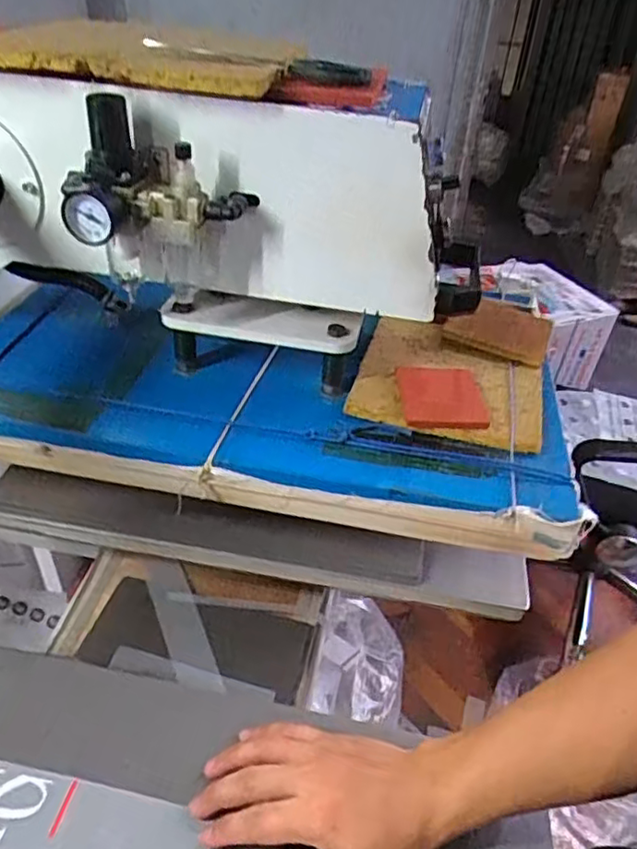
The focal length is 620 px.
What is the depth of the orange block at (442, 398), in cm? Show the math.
Edge pixels: (399, 400), (485, 400)
True size: about 8.6 cm
Size in pixels = 485 - 399 = 86 px
Distance from the camera = focal length * true size / size in pixels = 620 * 8.6 / 86 = 62.0 cm
